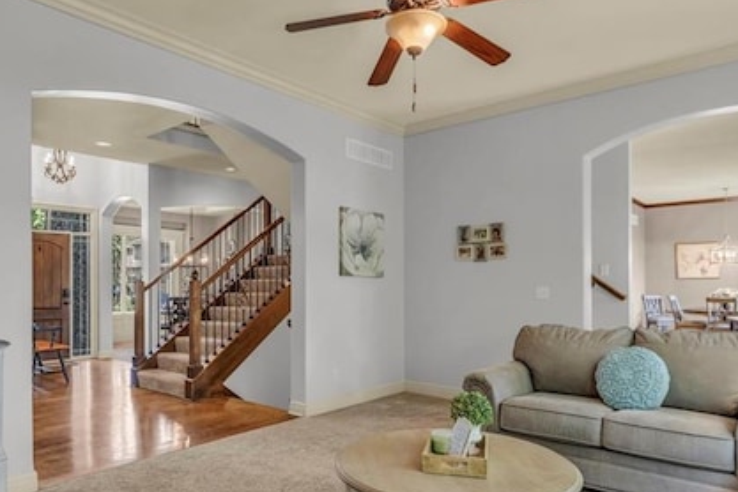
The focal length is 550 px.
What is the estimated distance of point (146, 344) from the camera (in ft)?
24.4

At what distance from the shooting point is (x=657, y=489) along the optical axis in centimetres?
300

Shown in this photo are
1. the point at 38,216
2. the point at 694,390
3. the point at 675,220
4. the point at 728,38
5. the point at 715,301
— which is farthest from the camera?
the point at 675,220

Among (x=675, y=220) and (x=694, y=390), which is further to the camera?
(x=675, y=220)

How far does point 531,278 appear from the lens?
543 centimetres

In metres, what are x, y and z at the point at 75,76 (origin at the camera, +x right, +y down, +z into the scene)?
(-1.89, -1.08, 3.48)

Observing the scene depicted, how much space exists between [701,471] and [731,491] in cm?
14

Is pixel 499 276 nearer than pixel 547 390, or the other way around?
pixel 547 390

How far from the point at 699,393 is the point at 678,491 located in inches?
24.1

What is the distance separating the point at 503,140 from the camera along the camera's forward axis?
5716mm

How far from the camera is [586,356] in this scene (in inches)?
146

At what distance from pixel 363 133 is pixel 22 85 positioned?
339cm

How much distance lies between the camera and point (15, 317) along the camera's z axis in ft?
9.97

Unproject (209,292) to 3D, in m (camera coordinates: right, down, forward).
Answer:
(-2.24, 0.66, 7.51)

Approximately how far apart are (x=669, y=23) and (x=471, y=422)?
3.29 metres

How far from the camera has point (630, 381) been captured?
329cm

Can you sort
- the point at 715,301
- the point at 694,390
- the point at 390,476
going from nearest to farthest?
the point at 390,476 → the point at 694,390 → the point at 715,301

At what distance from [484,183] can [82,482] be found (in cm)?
446

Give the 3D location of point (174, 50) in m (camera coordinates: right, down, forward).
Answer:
(-1.44, -1.43, 4.06)

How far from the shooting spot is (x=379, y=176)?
20.0 ft

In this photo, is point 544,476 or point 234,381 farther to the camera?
point 234,381

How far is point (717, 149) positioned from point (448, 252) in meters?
4.46

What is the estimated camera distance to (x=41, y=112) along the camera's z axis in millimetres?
5347
